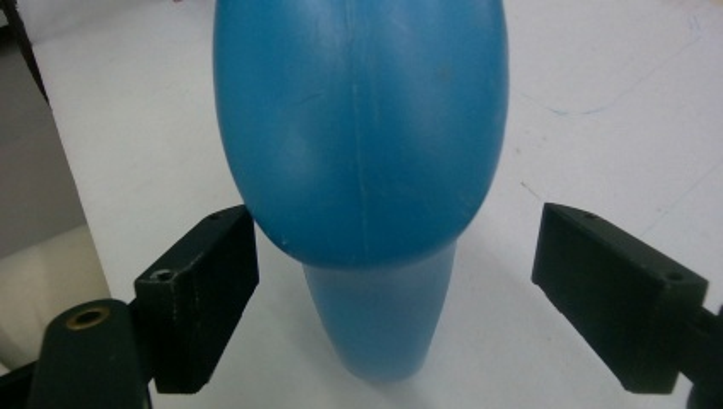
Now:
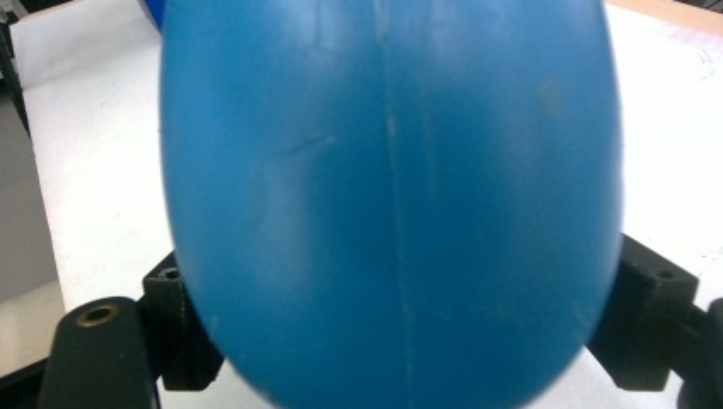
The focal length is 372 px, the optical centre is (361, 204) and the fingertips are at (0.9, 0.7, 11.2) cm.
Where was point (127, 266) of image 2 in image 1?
[146, 211]
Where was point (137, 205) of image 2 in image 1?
[152, 157]
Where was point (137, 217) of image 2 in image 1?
[152, 168]
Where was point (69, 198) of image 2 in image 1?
[88, 150]
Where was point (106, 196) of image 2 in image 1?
[123, 149]
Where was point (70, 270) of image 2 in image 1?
[97, 214]
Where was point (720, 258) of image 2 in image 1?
[673, 211]
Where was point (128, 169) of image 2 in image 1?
[141, 124]
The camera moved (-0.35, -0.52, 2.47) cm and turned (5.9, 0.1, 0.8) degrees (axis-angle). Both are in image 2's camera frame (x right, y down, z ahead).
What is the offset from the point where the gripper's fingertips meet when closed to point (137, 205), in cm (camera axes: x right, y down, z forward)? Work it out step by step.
In image 1: (152, 157)
Lens distortion: small
With the camera's turn undone = (152, 157) rotated by (-5.9, -0.1, -0.8) degrees = (152, 198)
Disparity in x = 152 - 137 = 15 px
Pixels from centre = 152 - 361 = -209 px
Depth = (focal length * move right - pixels from centre * move ahead) / disparity = (372 * (-0.35) - (-209) * 2.47) / 15 = (-130.2 - (-516.23)) / 15 = 386.03 / 15 = 25.7 cm
Right of the camera = (x - centre x) * depth / focal length = (137 - 361) * 25.7 / 372 = -15.5 cm
Down from the camera = (y - centre y) * depth / focal length = (205 - 204) * 25.7 / 372 = 0.1 cm
Offset = (right, down, depth) - fingertips = (-15.5, 0.1, 25.7) - (0.9, 0.7, 11.2) = (-16.4, -0.6, 14.5) cm
Would closing now pinch that exact spot? no
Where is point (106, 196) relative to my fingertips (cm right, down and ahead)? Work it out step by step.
In image 1: (123, 149)
Lens distortion: small
With the camera's turn undone = (123, 149) rotated by (-5.9, -0.1, -0.8) degrees = (124, 191)
Disparity in x = 124 - 106 = 18 px
Pixels from centre = 124 - 361 = -237 px
Depth = (focal length * move right - pixels from centre * move ahead) / disparity = (372 * (-0.35) - (-237) * 2.47) / 18 = (-130.2 - (-585.39)) / 18 = 455.19 / 18 = 25.3 cm
Right of the camera ~ -17.5 cm
Down from the camera ~ -0.5 cm
Offset = (right, down, depth) - fingertips = (-17.5, -0.5, 25.3) - (0.9, 0.7, 11.2) = (-18.4, -1.2, 14.1) cm
Would closing now pinch that exact spot? no
